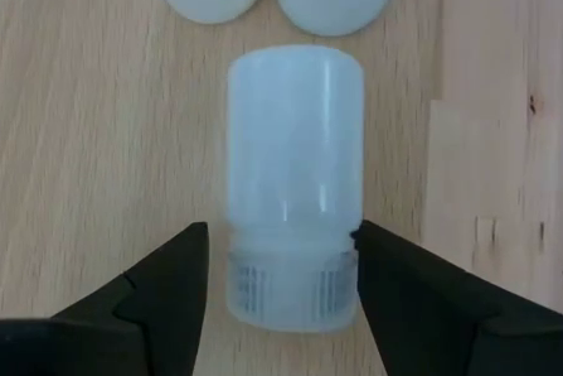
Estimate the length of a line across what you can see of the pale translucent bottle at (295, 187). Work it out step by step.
Actual size ≈ 6.4 cm
Opposite edges: (295, 46), (295, 331)
Apparent size = 331 - 46 = 285 px
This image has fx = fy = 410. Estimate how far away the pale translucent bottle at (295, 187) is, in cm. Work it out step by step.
Depth = focal length * actual size / apparent size = 410 * 6.4 / 285 = 9.2 cm
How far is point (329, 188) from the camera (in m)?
0.09
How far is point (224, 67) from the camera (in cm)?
11.7
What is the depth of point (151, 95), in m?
0.12
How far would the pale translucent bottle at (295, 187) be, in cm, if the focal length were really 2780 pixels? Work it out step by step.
Depth = focal length * actual size / apparent size = 2780 * 6.4 / 285 = 62.4 cm
